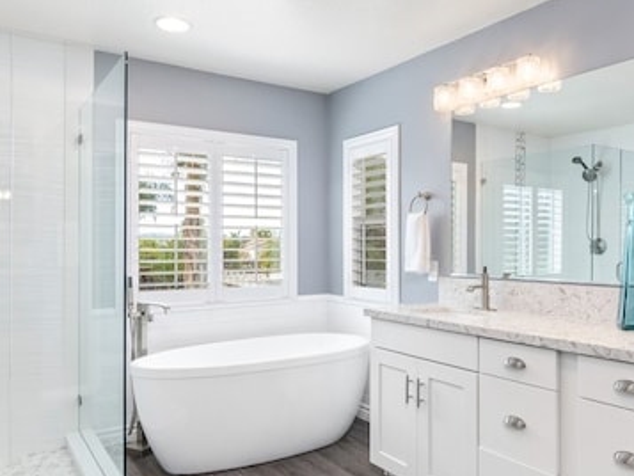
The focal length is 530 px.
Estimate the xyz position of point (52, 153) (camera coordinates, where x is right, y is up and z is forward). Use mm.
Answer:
(-1562, 501, 3357)

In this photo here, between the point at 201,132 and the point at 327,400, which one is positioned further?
the point at 201,132

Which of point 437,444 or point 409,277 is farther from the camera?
point 409,277

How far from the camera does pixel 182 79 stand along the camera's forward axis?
3723mm

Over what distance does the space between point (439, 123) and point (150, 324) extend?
7.35 feet

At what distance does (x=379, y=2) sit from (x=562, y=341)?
5.95ft

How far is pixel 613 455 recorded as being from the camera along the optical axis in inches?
64.9

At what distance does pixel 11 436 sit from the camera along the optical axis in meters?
3.21

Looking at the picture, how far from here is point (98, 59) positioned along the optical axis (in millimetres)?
3485

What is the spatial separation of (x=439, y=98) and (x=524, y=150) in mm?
632

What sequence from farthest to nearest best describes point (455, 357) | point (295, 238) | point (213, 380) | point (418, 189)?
point (295, 238), point (418, 189), point (213, 380), point (455, 357)

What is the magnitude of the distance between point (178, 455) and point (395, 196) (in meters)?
2.01

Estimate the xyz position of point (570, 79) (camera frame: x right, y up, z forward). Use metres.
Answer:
(1.20, 0.75, 2.40)

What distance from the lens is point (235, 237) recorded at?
153 inches

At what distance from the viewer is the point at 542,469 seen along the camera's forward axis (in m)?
1.88

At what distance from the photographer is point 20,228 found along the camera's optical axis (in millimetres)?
3256

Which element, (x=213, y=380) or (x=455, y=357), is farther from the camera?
(x=213, y=380)

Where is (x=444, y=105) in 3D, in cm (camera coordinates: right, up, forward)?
(76, 77, 305)

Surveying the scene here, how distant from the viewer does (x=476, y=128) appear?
117 inches

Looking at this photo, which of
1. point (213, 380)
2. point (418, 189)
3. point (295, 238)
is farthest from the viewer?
point (295, 238)

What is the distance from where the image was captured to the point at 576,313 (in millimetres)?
2376

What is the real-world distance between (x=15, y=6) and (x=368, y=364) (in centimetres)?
272

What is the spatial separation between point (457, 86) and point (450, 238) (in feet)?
2.90
